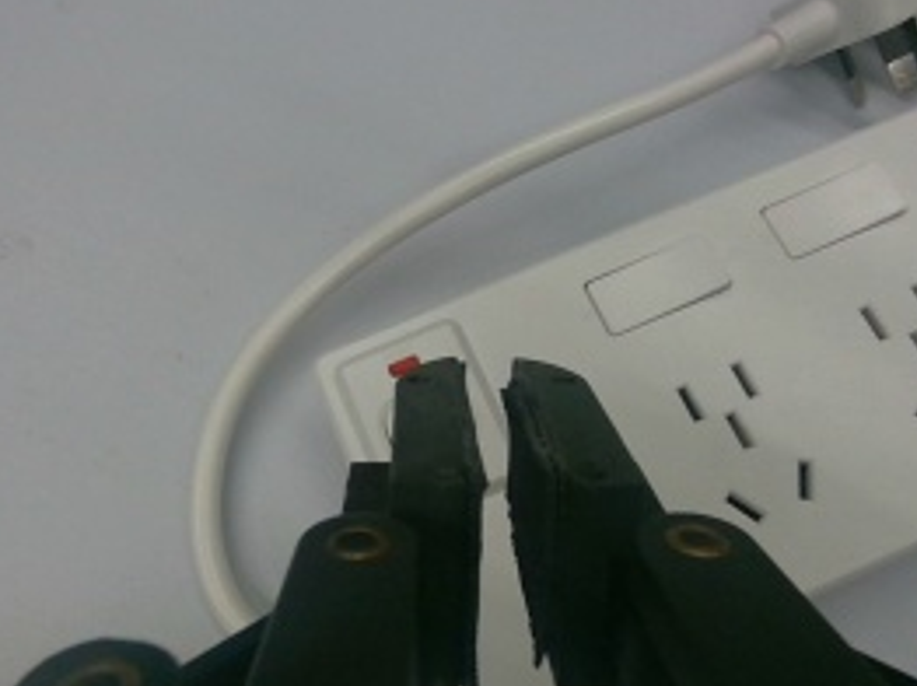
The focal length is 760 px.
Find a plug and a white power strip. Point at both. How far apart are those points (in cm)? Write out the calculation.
Plug: at (862, 29), depth ≈ 18.0 cm
White power strip: at (887, 362), depth ≈ 15.8 cm
Gap in the image plane ≈ 8.0 cm
Depth gap = 18.0 - 15.8 = 2.2 cm
Total distance = √(gap in the image plane² + depth gap²) = √(8.0² + 2.2²) = 8.3 cm
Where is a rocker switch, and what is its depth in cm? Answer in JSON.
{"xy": [656, 288], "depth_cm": 16.5}
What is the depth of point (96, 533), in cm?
18.2
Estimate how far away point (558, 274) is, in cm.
16.9
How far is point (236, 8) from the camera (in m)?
0.228
